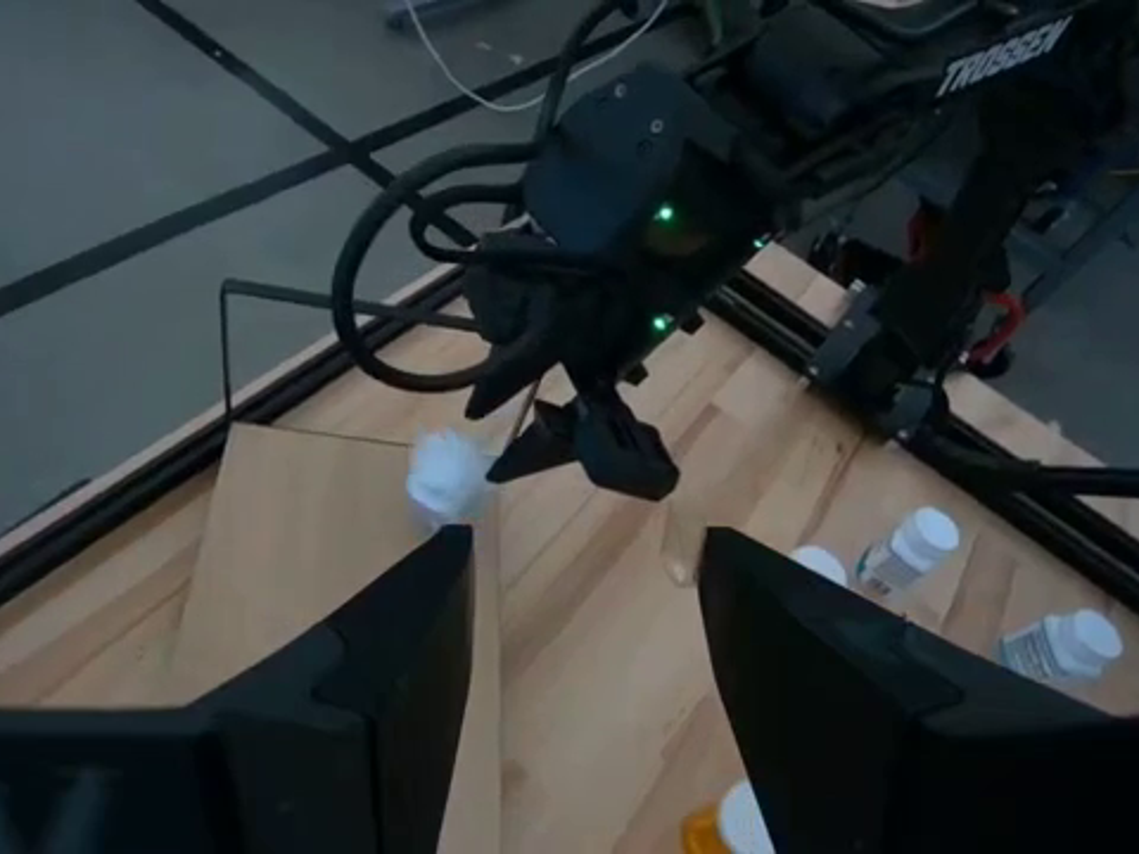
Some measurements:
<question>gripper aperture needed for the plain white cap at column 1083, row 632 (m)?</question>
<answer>0.048 m</answer>
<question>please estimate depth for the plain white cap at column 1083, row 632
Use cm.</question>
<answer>59.0 cm</answer>
